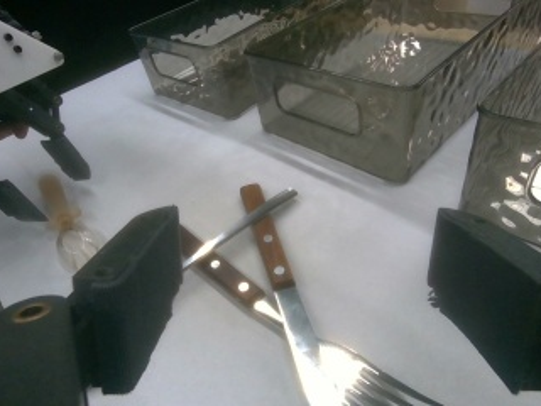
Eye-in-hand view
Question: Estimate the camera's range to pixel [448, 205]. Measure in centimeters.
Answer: 24.7 centimeters

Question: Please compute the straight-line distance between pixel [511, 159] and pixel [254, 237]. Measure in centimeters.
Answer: 15.8 centimeters

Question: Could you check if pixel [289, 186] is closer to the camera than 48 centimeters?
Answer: Yes

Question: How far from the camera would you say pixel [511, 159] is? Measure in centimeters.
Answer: 18.9 centimeters

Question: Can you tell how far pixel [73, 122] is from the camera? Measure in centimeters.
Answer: 43.4 centimeters

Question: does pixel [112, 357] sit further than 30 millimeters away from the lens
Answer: Yes

